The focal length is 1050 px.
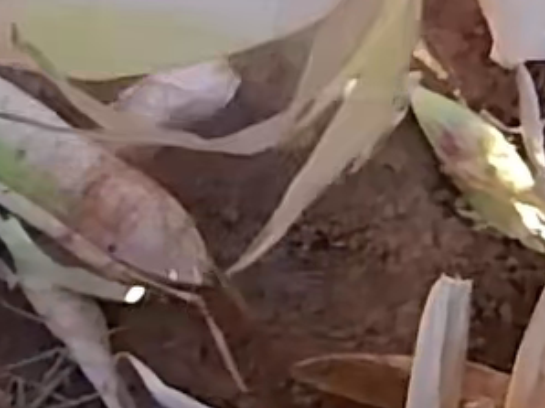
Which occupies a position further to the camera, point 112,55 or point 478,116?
point 478,116

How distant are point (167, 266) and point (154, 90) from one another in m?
0.12

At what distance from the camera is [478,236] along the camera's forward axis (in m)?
0.77

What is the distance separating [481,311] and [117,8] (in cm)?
45.3

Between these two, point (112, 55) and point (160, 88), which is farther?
point (160, 88)

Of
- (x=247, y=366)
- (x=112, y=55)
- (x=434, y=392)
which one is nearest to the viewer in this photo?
(x=112, y=55)

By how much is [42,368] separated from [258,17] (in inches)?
15.80

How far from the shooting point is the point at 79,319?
2.436 ft

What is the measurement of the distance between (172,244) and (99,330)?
0.08m

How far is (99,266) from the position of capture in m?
0.73

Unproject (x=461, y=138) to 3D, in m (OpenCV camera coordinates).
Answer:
(0.136, -0.047, 0.760)

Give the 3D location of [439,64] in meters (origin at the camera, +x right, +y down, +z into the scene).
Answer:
(0.122, -0.101, 0.775)

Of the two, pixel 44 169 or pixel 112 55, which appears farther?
pixel 44 169

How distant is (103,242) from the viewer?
0.72 meters

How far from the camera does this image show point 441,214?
2.533ft

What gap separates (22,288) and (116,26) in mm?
383

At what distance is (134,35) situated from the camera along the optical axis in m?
0.41

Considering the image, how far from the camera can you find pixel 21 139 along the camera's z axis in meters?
0.71

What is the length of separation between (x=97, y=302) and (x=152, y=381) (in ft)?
0.23

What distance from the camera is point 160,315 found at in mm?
749

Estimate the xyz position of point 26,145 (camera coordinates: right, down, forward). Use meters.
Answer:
(-0.165, -0.039, 0.714)

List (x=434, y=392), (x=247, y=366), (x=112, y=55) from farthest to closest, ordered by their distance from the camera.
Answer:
(x=247, y=366) → (x=434, y=392) → (x=112, y=55)

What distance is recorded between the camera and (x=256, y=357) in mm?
749
